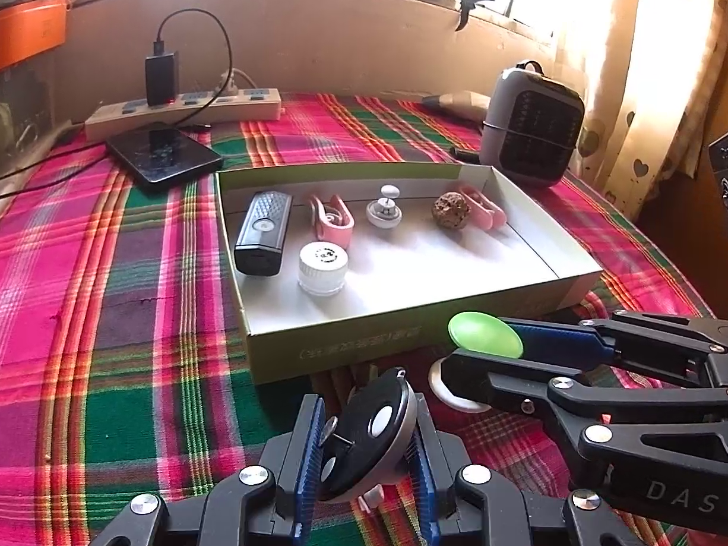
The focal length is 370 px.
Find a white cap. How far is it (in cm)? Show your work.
Location: (321, 276)
Opposite edges: (321, 295), (324, 241)
Apparent span = √((324 − 321)² + (295 − 241)²) = 54 px
Actual span ≈ 3.1 cm
Distance from the camera = focal length × actual span ÷ apparent span = 370 × 3.1 ÷ 54 = 21.2 cm
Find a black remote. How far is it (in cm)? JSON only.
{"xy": [259, 249], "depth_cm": 19.0}
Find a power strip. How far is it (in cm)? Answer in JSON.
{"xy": [262, 102], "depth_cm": 37.8}
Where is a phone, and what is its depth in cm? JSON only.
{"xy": [162, 158], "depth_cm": 27.9}
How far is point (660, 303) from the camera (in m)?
0.28
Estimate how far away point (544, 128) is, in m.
0.33
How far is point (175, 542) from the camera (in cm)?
6.2
